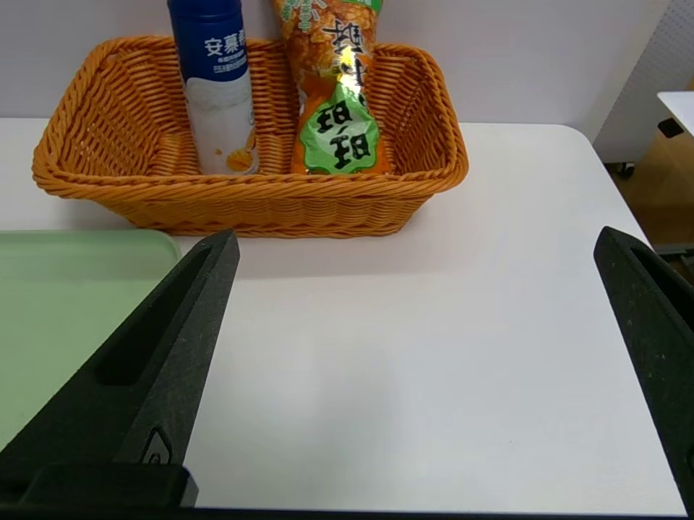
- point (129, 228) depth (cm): 39.7
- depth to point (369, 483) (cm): 27.2
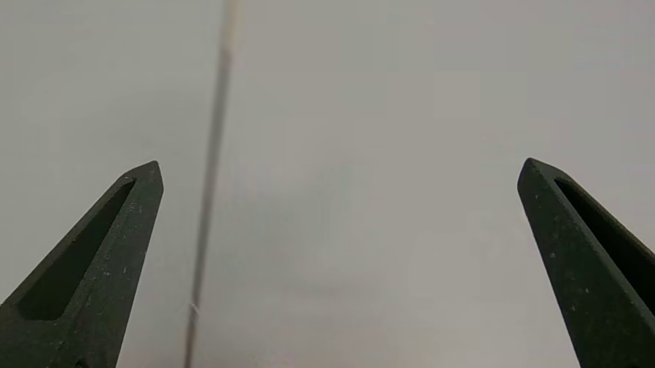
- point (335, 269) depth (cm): 33.1
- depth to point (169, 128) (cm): 28.9
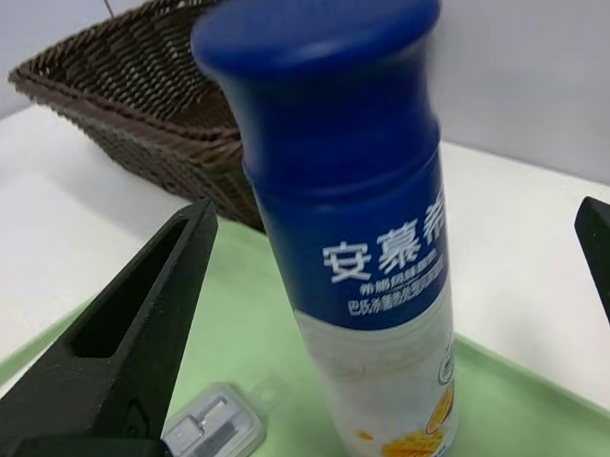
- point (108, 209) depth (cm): 41.5
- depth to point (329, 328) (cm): 12.6
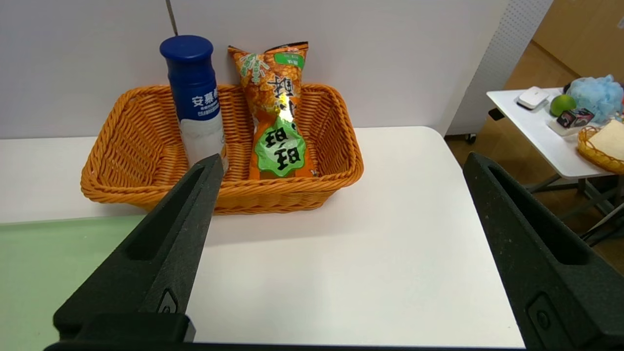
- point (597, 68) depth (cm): 226.2
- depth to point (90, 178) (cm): 31.5
